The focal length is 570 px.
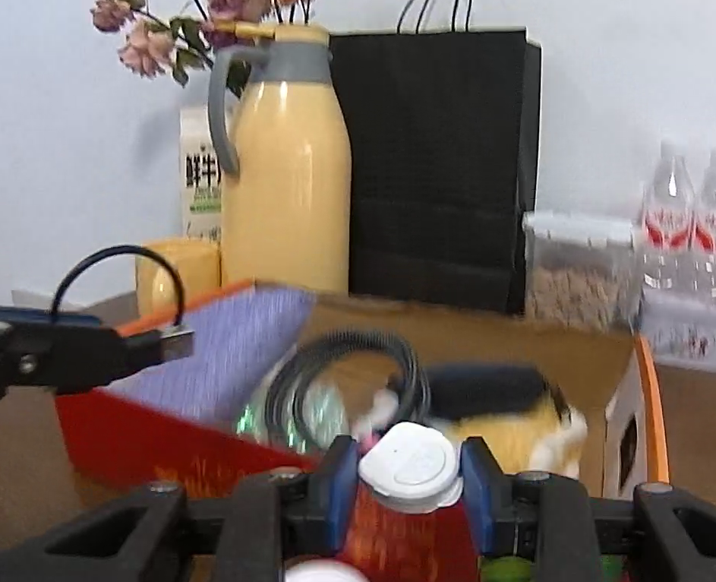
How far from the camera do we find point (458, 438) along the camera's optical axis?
0.272 m

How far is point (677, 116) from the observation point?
0.571 meters

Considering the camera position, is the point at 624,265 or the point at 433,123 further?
the point at 433,123

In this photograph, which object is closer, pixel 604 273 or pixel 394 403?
pixel 394 403

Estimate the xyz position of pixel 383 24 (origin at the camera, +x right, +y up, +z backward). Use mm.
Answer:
(29, 364, -712)

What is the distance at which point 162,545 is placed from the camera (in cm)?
7.3

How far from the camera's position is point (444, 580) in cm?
21.5

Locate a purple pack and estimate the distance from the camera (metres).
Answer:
[241,345], 0.294 metres

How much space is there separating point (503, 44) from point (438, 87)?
9.0 centimetres

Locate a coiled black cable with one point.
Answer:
(347, 368)

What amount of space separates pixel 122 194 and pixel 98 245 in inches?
5.43

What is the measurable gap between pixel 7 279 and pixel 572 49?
55.02 inches

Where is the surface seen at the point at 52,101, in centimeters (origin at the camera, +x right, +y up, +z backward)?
(-68.0, 41.9, -106.8)

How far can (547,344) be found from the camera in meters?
0.401

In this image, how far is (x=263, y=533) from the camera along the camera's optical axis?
0.248 ft

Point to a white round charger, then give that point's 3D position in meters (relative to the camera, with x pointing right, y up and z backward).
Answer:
[409, 465], at (0.013, -0.045, -0.140)

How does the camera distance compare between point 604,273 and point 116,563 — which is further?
point 604,273

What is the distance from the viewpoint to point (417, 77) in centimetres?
60.8

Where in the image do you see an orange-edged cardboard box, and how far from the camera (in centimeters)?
[649, 377], 29.8 centimeters

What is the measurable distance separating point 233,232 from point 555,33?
451mm

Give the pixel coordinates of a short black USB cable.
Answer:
[127,291]

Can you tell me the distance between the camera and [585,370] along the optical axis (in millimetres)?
392
